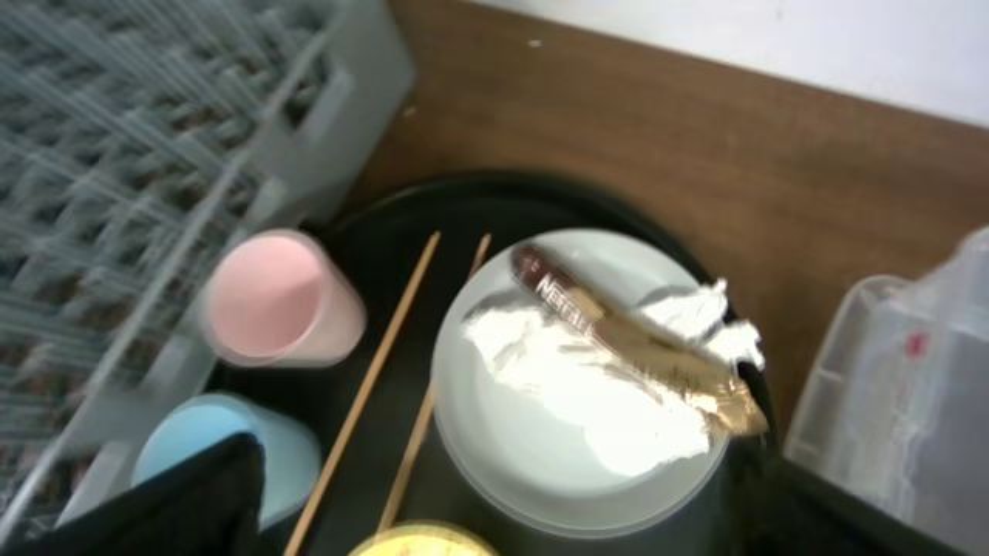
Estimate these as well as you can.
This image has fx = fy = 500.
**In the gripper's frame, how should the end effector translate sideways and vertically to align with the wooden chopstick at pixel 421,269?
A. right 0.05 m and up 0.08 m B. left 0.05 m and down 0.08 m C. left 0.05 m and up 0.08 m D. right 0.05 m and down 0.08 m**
B

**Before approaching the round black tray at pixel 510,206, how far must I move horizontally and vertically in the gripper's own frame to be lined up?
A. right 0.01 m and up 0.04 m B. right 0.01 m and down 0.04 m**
B

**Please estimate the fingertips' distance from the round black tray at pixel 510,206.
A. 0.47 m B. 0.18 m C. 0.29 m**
C

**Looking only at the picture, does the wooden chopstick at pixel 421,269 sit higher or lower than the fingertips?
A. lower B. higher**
B

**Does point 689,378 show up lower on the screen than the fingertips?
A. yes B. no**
B

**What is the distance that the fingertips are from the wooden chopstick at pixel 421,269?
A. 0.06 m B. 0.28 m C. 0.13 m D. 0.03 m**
B

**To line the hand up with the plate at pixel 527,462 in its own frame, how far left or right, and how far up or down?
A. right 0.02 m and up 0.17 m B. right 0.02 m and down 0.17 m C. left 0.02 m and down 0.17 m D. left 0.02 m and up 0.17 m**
B

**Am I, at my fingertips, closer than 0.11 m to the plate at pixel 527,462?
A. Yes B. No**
B

